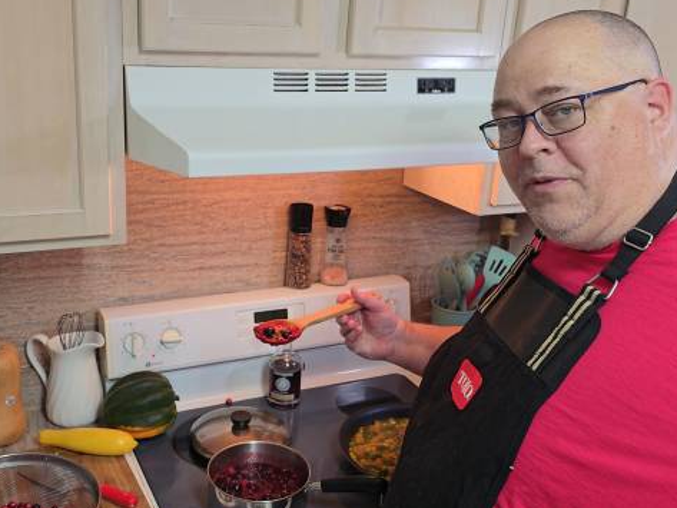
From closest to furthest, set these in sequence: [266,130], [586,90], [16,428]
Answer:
[586,90] < [266,130] < [16,428]

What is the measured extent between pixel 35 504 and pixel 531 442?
873mm

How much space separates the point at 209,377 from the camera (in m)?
1.80

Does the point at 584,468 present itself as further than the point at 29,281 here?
No

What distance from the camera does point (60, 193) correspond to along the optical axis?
4.06 ft

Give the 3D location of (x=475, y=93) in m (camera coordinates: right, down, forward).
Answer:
(0.26, -0.31, 1.51)

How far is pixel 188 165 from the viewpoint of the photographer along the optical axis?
1.10m

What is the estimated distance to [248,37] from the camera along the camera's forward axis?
128 cm

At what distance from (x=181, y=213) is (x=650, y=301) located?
3.45 feet

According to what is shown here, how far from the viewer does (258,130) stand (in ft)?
4.03

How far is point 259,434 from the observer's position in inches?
66.1

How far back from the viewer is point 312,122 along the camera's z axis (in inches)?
51.2

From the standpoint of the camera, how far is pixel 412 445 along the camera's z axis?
1258mm

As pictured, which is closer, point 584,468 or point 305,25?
point 584,468

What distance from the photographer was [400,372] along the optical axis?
6.59 feet

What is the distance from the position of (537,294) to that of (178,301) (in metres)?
0.89

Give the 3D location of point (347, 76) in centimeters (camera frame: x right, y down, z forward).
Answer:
(1, -32, 139)

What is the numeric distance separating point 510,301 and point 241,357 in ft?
2.55

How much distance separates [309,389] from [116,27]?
3.37 ft

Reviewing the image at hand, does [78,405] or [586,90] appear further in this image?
[78,405]

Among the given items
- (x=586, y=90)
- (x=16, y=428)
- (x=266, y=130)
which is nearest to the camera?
(x=586, y=90)

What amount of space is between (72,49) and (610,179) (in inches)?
31.8

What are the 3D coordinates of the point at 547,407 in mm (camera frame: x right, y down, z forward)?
(281, 207, 1047)
